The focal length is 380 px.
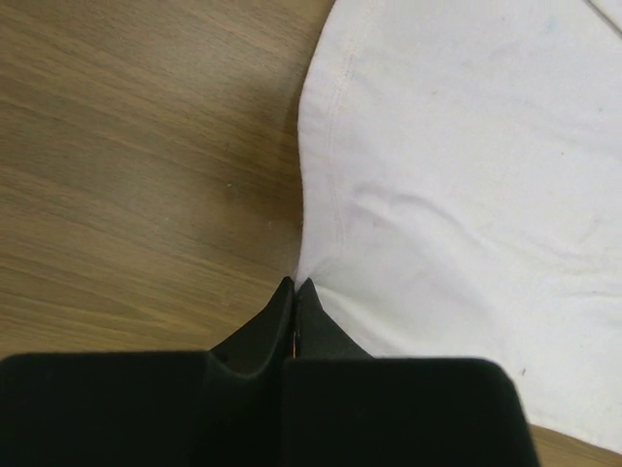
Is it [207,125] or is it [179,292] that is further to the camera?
[179,292]

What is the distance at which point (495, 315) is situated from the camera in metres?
0.246

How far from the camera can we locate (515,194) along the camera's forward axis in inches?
8.78

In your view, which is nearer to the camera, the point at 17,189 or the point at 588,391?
the point at 17,189

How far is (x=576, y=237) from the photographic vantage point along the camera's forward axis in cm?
24.1

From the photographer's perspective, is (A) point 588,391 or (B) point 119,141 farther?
(A) point 588,391

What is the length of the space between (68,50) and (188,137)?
60 mm

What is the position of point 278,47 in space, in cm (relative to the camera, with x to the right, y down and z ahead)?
(-1.7, -9.0, 17.9)

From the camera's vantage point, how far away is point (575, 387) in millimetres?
288

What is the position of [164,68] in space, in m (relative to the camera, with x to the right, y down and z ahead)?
(-0.069, -0.078, 0.174)

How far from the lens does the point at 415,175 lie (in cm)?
20.6

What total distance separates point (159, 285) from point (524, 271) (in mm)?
222

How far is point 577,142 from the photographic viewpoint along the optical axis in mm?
220

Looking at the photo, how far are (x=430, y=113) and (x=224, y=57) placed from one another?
0.107 m

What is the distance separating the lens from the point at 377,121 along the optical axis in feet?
0.640

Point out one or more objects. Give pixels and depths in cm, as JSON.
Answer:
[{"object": "white cloth", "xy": [466, 174], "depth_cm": 21.3}]

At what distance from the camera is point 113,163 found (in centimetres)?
18.3
